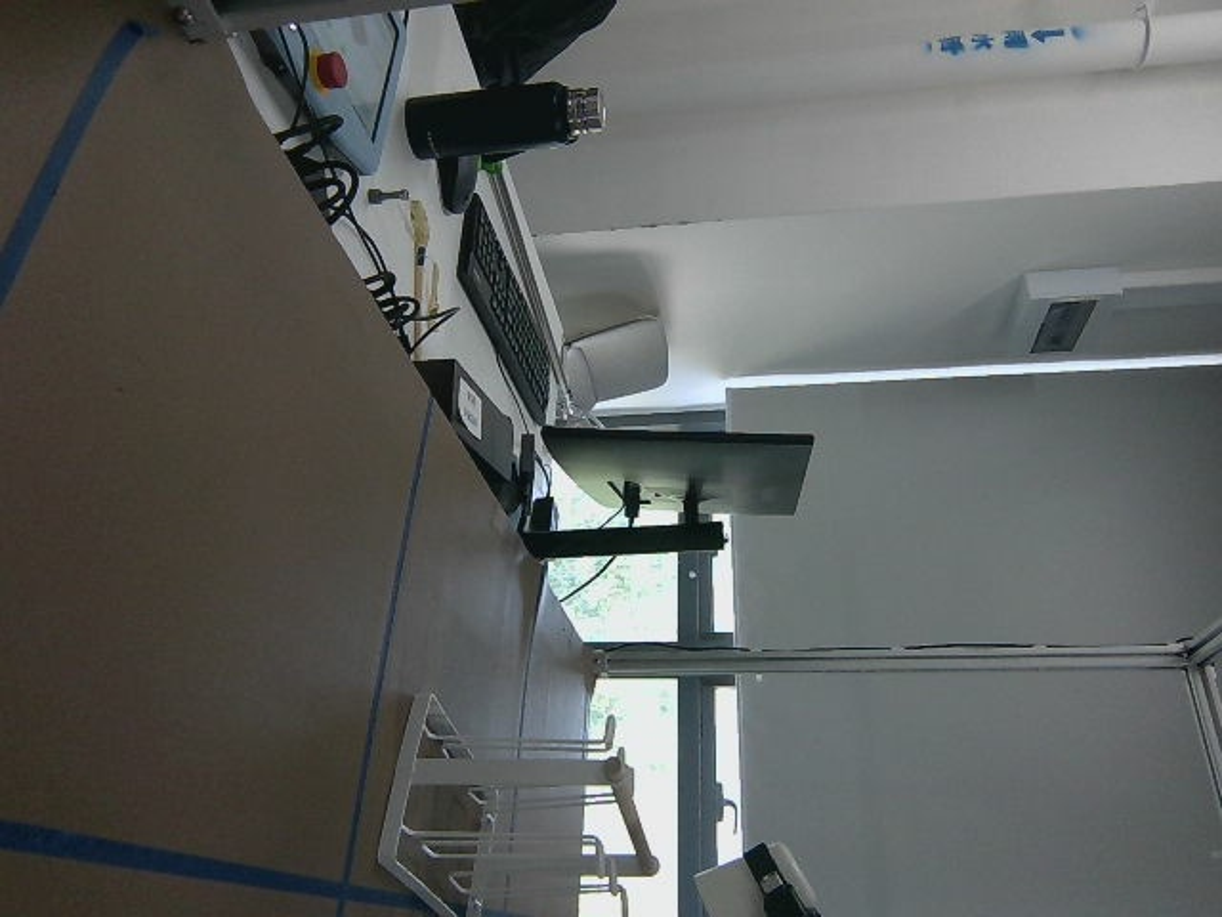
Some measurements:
Please, the length of the dark flask?
1. 22.5 centimetres 2. 43.7 centimetres
Answer:
1. 22.5 centimetres
What's the actual width across the dark flask?
1. 10.9 centimetres 2. 6.8 centimetres 3. 4.2 centimetres 4. 2.6 centimetres
Answer:
2. 6.8 centimetres
So how far away from us is the dark flask in this picture?
1. 154.2 centimetres 2. 235.4 centimetres 3. 101.0 centimetres 4. 359.2 centimetres
Answer:
3. 101.0 centimetres
